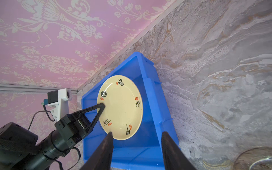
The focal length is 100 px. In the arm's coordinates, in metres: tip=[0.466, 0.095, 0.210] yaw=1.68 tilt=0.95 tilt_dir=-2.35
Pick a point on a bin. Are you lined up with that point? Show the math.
Bin: at (154, 103)
Going straight down, the gripper lands at: (187, 117)
Error right in the image ≈ -0.034 m
Error up in the image ≈ 0.033 m
Image right, in the arm's axes = (cos(yaw), sin(yaw)) = (cos(1.68), sin(1.68)) = (-0.109, 0.994)
Image up, in the arm's axes = (-sin(yaw), cos(yaw)) = (-0.994, -0.109)
Move = error right × image right + error up × image up = -0.034 × (-0.109, 0.994) + 0.033 × (-0.994, -0.109) = (-0.029, -0.037) m
Goal = tip + move = (0.466, 0.095) + (-0.029, -0.037) = (0.437, 0.058) m
Length of the move = √((-0.029)² + (-0.037)²) = 0.047 m
Lined up (within 0.02 m)? 0.047 ≥ 0.02, so no
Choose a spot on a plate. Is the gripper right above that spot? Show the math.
Plate: at (122, 107)
Going straight down, the gripper lands at: (187, 117)
Error right in the image ≈ -0.142 m
Error up in the image ≈ 0.024 m
Image right, in the arm's axes = (cos(yaw), sin(yaw)) = (cos(1.68), sin(1.68)) = (-0.109, 0.994)
Image up, in the arm's axes = (-sin(yaw), cos(yaw)) = (-0.994, -0.109)
Move = error right × image right + error up × image up = -0.142 × (-0.109, 0.994) + 0.024 × (-0.994, -0.109) = (-0.008, -0.144) m
Goal = tip + move = (0.466, 0.095) + (-0.008, -0.144) = (0.458, -0.049) m
Length of the move = √((-0.008)² + (-0.144)²) = 0.144 m
Lined up (within 0.02 m)? 0.144 ≥ 0.02, so no
